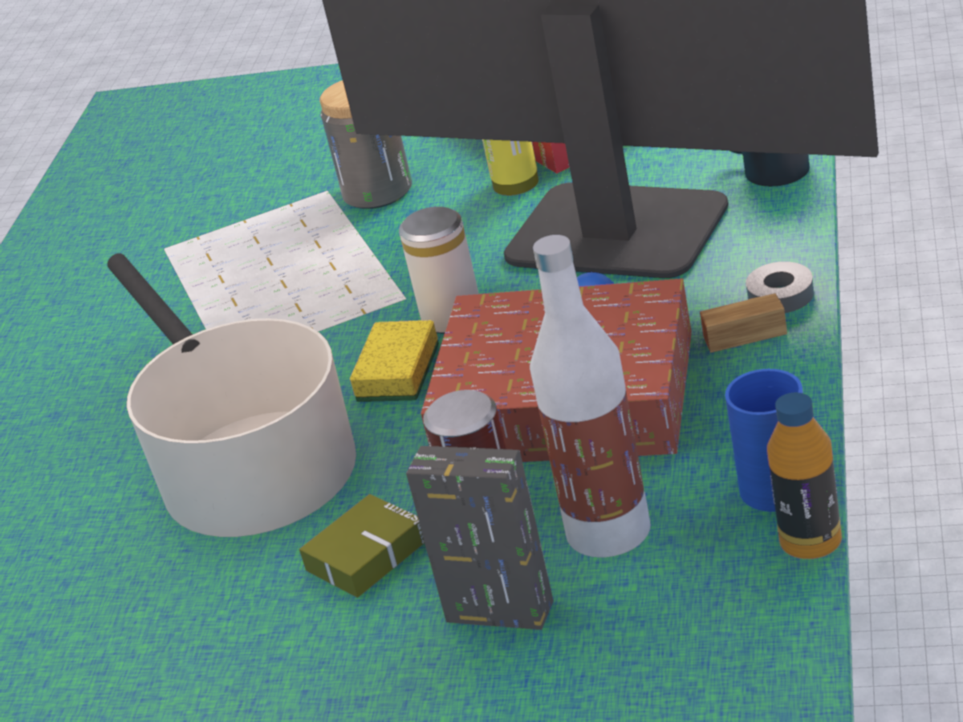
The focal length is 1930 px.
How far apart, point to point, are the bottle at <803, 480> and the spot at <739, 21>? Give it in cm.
54
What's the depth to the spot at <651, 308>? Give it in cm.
189
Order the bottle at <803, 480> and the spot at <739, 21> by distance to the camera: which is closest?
bottle at <803, 480>
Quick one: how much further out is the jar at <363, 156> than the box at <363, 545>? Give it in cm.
52
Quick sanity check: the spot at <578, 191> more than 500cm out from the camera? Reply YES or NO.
NO
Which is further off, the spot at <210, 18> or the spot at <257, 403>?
spot at <210, 18>
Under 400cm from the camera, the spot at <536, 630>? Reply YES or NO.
YES
